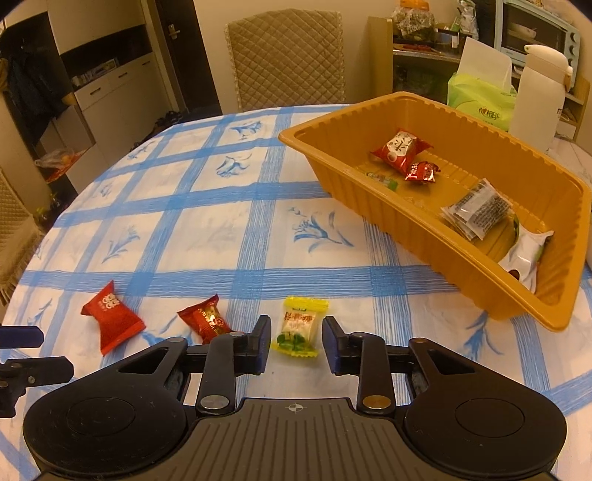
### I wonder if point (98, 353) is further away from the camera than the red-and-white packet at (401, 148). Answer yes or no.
no

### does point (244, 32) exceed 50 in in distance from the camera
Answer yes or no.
no

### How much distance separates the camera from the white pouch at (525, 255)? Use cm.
Around 16.7 cm.

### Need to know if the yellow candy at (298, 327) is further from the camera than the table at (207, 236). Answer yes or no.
no

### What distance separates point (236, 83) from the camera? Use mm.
905 mm, roughly.

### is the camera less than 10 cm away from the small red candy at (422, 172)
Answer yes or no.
no

